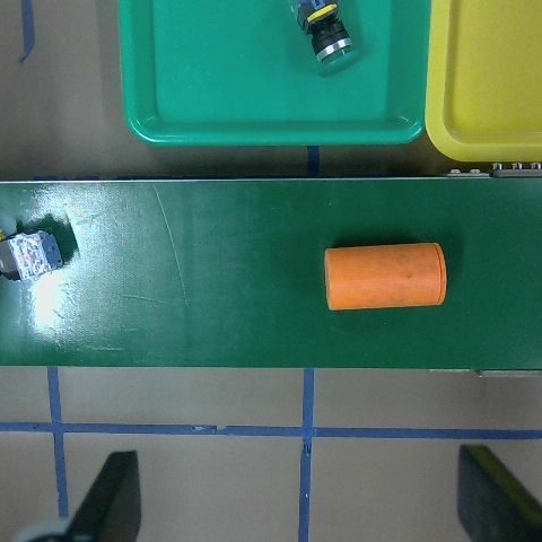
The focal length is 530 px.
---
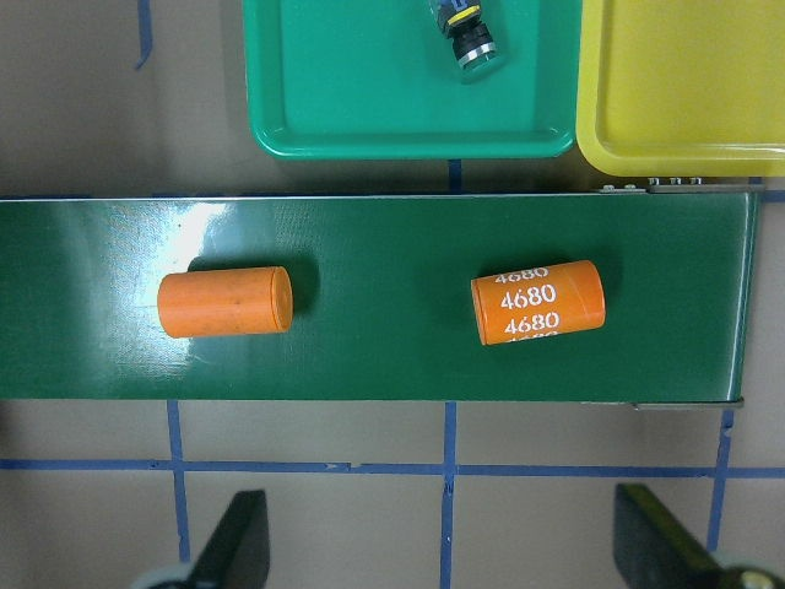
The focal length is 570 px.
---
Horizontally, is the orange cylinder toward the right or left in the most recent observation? right
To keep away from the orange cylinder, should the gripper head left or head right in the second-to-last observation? left
